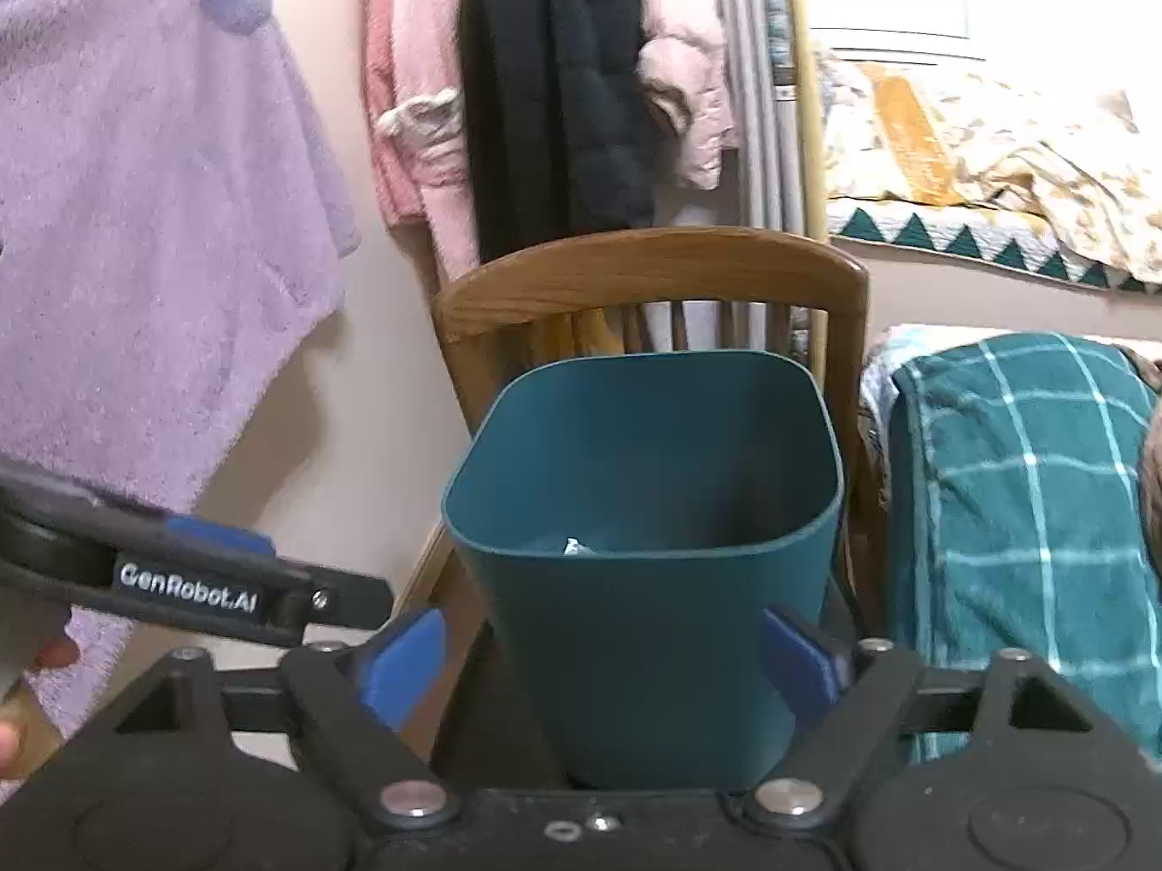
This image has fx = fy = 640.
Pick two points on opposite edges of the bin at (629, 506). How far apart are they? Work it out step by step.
True size ~ 18.7 cm
Edges: (468, 567), (829, 570)
Size in the image = sqrt((829 - 468)**2 + (570 - 567)**2) = 361 px
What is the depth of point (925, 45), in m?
1.575
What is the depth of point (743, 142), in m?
1.195
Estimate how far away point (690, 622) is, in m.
0.315
